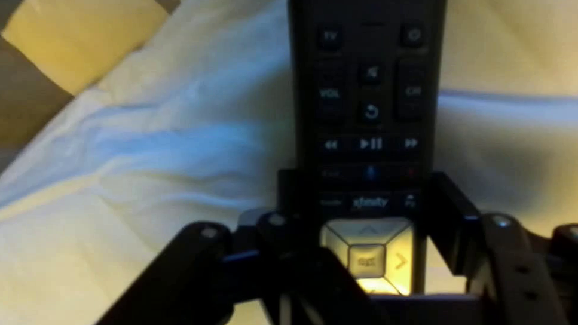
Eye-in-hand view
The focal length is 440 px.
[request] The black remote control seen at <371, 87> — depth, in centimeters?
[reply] 13.2 cm
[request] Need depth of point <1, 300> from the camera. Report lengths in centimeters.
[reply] 20.6 cm
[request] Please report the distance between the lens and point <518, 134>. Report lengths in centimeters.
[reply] 15.4 cm
